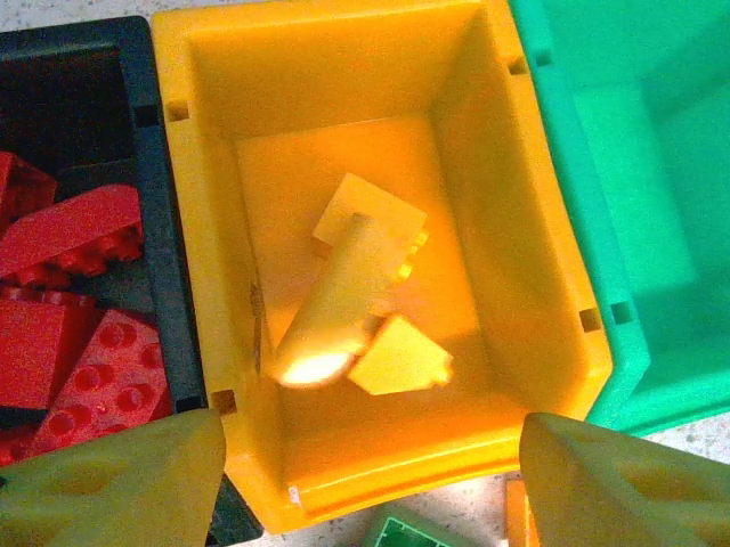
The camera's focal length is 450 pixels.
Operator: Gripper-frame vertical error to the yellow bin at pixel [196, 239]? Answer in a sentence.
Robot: The TCP, moving up or down in the end effector's frame to center on the yellow bin at pixel [196, 239], needs to go 0.022 m up.
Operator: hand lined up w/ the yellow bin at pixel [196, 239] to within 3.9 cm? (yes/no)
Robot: No.
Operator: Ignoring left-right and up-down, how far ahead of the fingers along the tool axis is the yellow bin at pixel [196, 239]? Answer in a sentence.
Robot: Along the gripper's pointing direction, the yellow bin at pixel [196, 239] lies ahead of the fingertips by 0.052 m.
